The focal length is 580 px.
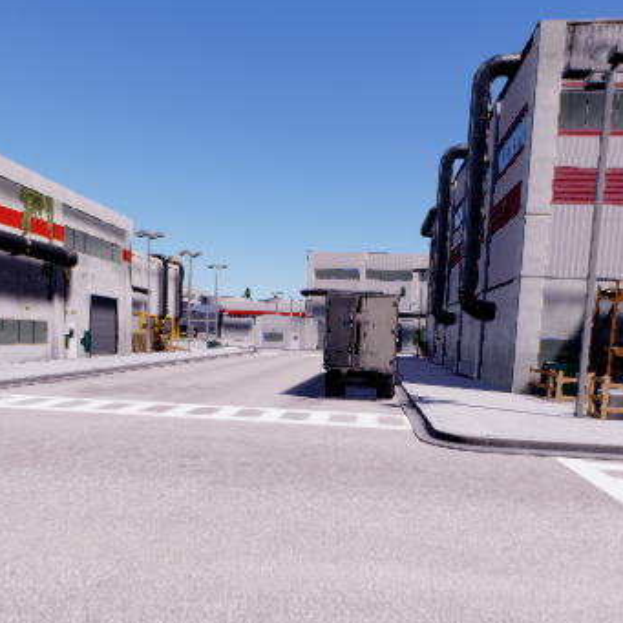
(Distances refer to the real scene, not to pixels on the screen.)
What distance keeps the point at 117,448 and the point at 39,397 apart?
933cm

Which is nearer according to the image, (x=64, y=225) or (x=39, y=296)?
(x=39, y=296)

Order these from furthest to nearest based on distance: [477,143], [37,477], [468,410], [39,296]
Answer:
[39,296]
[477,143]
[468,410]
[37,477]

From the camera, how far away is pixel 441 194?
44.4 meters

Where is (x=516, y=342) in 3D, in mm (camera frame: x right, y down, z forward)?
(8664, 1483, 24991)

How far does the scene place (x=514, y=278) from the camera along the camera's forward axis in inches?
1019

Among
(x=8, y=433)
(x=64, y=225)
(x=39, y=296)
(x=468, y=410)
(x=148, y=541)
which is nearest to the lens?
(x=148, y=541)

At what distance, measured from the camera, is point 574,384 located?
23681mm

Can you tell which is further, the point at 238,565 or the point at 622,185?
the point at 622,185

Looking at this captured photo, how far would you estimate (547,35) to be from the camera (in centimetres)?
2553

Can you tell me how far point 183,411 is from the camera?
17052 millimetres

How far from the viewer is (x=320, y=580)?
17.9 ft

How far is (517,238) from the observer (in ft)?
85.5

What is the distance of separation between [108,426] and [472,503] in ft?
30.2

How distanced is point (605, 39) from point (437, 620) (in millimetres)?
26828

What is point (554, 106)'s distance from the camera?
25.4 metres

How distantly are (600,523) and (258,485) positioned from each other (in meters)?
4.99

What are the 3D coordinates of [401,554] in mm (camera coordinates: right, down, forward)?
(1010, 2753, 6249)

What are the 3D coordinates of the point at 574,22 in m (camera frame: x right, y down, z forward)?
(10.44, -11.16, 25.51)

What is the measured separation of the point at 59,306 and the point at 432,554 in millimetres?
36296

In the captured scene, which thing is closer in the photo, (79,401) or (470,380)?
(79,401)

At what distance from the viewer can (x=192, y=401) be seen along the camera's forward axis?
19862 mm

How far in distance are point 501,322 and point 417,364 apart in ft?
71.3
